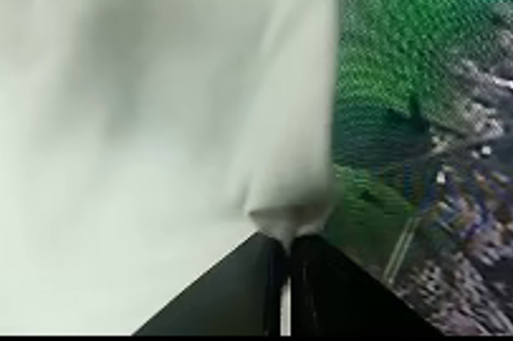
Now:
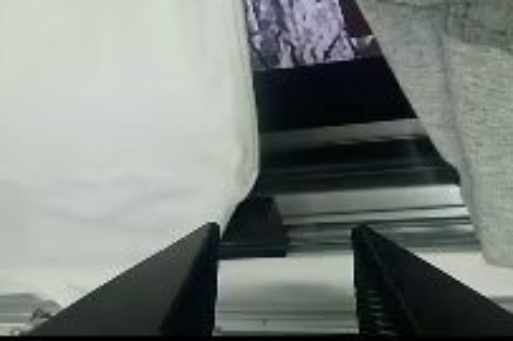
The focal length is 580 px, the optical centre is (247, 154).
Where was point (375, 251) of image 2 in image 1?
on the gripper
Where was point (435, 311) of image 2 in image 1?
on the gripper
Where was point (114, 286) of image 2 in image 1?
on the gripper
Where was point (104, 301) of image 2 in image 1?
on the gripper
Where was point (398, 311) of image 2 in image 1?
on the gripper
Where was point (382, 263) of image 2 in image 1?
on the gripper
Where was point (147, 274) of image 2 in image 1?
on the gripper
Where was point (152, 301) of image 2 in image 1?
on the gripper
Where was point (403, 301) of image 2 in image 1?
on the gripper
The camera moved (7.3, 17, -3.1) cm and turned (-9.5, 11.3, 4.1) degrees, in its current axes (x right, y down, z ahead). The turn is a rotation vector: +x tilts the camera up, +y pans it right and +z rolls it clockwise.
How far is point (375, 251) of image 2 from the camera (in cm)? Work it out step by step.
Same point in image 1: it moves with the camera, so can't triangulate
Estimated depth ≈ 14.7 cm
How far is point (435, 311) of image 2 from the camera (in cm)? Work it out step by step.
Same point in image 1: it moves with the camera, so can't triangulate
Estimated depth ≈ 11.1 cm
